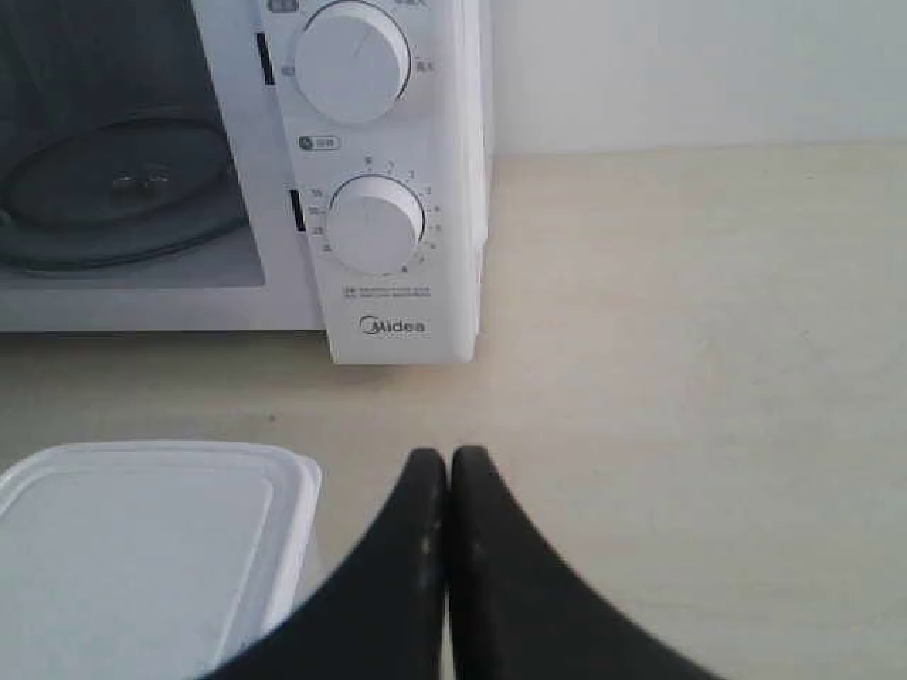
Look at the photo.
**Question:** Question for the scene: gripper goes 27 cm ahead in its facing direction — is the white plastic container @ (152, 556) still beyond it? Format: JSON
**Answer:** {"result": false}

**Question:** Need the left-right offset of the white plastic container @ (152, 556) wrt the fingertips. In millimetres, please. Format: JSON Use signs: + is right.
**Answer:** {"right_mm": -108}

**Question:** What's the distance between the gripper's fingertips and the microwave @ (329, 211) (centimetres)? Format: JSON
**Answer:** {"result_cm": 23.4}

